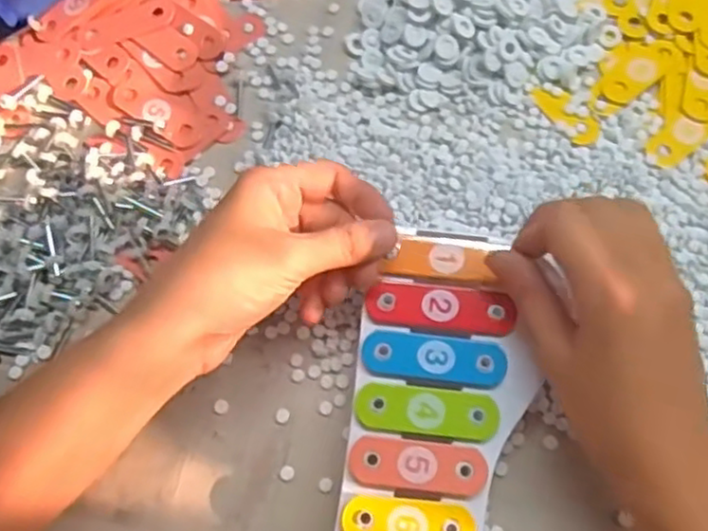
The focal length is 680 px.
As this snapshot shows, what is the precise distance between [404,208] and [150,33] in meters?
0.214

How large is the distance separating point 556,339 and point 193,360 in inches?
6.79

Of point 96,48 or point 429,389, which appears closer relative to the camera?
point 429,389

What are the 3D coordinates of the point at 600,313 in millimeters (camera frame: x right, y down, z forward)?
(108, 21, 296)

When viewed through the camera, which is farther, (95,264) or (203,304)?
(95,264)

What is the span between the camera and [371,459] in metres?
0.351

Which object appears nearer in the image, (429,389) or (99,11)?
(429,389)

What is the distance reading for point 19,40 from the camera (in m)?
0.468

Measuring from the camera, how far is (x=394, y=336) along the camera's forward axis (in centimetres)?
36.7

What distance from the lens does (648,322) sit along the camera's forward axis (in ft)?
0.962

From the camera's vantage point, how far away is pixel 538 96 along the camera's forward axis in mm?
438

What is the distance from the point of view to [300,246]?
332 mm

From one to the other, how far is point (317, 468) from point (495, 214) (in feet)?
0.593

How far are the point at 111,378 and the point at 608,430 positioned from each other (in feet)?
0.732

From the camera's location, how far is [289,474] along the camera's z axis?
0.381 meters

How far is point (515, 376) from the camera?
35.8 cm

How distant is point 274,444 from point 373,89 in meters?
0.231

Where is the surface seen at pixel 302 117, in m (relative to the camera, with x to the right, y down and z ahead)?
(-0.033, -0.096, 0.435)

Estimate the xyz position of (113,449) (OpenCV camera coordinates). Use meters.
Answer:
(-0.114, 0.087, 0.334)

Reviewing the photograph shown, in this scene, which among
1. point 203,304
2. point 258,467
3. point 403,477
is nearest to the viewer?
point 203,304

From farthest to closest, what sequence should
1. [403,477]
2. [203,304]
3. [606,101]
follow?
1. [606,101]
2. [403,477]
3. [203,304]

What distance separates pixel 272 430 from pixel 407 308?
0.339 feet

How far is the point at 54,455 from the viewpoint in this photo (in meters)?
0.311
